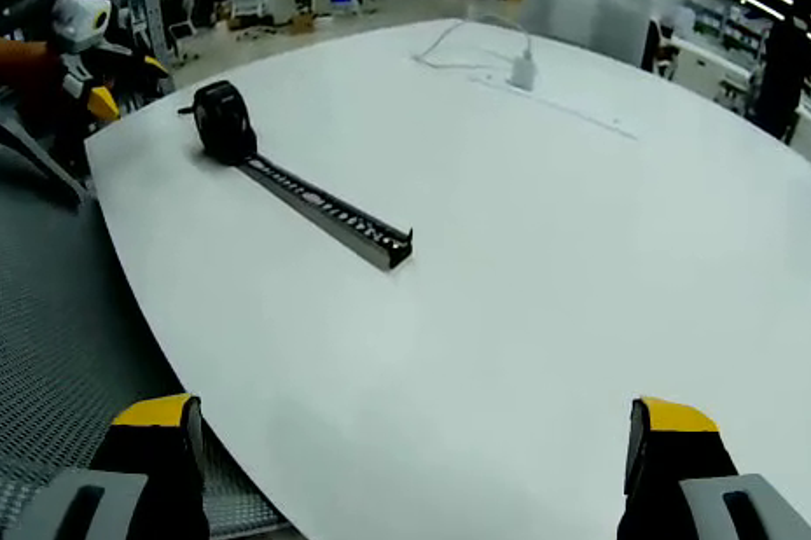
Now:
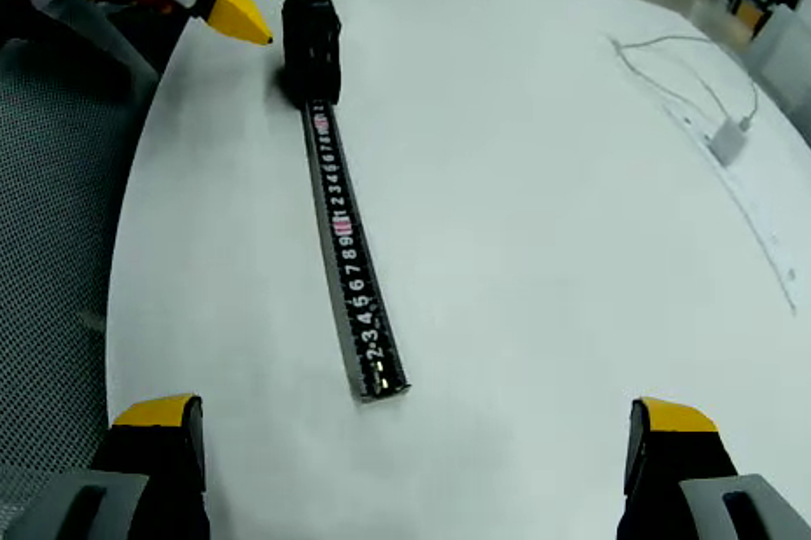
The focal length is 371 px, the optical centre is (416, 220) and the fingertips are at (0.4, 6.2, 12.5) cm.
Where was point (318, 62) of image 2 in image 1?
[238, 124]
